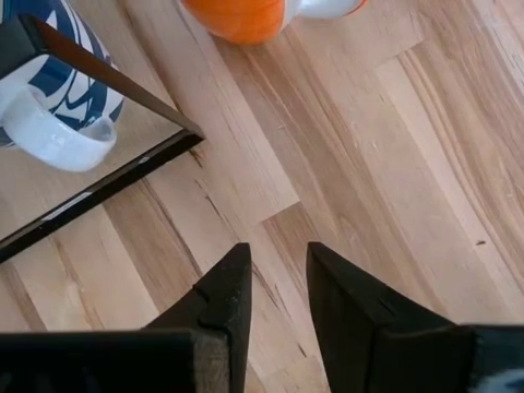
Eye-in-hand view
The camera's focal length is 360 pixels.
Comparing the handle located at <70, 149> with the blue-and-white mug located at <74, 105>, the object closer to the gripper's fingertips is the handle.
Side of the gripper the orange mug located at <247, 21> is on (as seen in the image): left
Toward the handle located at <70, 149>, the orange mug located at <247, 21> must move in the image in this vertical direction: down.
